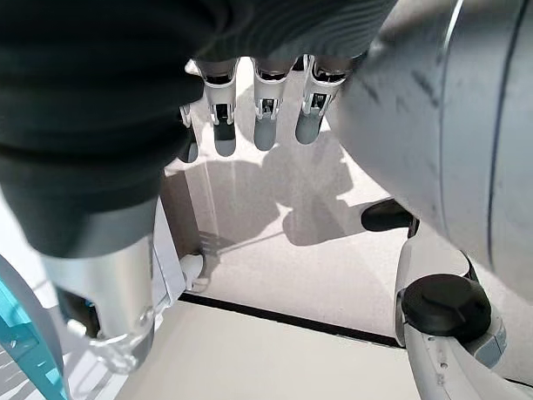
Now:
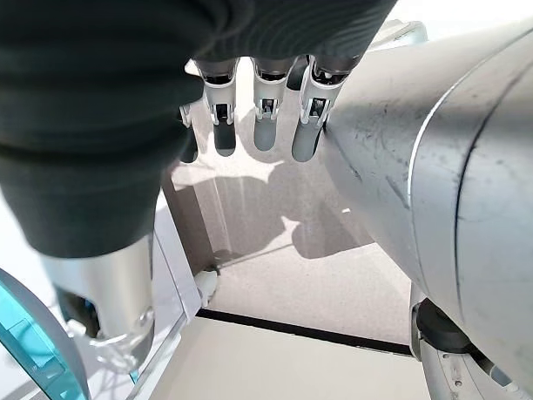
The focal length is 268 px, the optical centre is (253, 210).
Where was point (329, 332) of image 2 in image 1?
[311, 320]
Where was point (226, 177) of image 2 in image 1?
[217, 161]
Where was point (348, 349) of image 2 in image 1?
[330, 337]
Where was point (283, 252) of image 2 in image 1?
[272, 240]
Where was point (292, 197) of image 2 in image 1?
[283, 183]
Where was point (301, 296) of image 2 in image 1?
[286, 284]
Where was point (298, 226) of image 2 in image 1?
[288, 213]
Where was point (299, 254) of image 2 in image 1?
[288, 242]
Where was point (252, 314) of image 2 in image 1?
[236, 300]
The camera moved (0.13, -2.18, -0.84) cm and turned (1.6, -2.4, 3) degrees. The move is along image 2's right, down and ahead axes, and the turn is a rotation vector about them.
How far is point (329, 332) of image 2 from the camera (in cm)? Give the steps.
Same point in image 1: (311, 320)
Lens distortion: small
With the camera's turn undone = (311, 320) rotated by (-1.6, 2.4, -3) degrees = (330, 326)
Parallax in y = 326 - 332 = -6 px, too small to triangulate
Depth ≈ 89.6 cm
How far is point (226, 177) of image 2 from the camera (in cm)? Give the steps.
Same point in image 1: (217, 161)
Lens distortion: small
With the camera's turn undone = (217, 161) rotated by (-1.6, 2.4, -3) degrees = (226, 171)
Parallax in y = 171 - 177 = -6 px, too small to triangulate
Depth ≈ 77.2 cm
